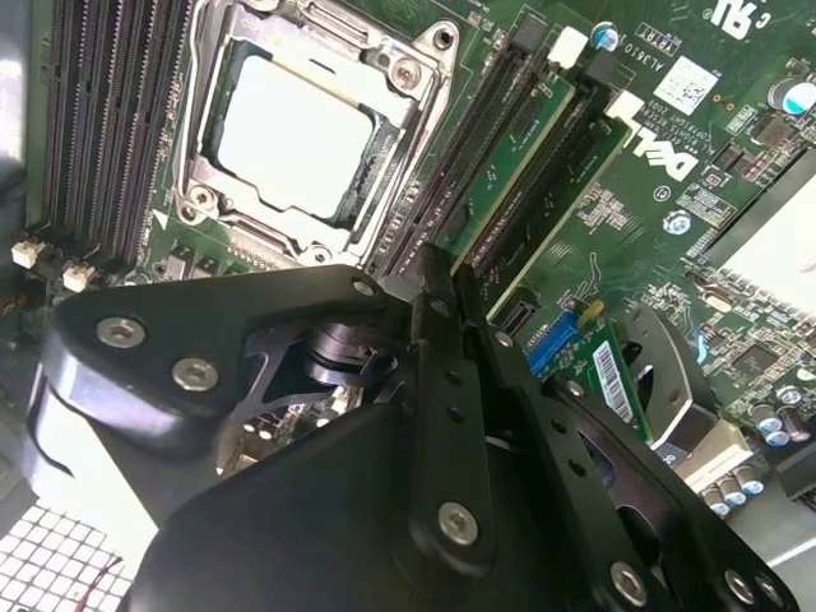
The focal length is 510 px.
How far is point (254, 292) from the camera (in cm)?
9.8
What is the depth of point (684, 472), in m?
0.20
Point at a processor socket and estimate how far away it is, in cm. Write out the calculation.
Position in the image: (324, 107)
Edges: (199, 115), (421, 154)
Size in the image = √((421 − 199)² + (154 − 115)²) = 225 px
Actual size ≈ 7.2 cm
Distance from the camera = focal length × actual size ÷ size in the image = 510 × 7.2 ÷ 225 = 16.3 cm
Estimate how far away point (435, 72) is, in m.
0.15
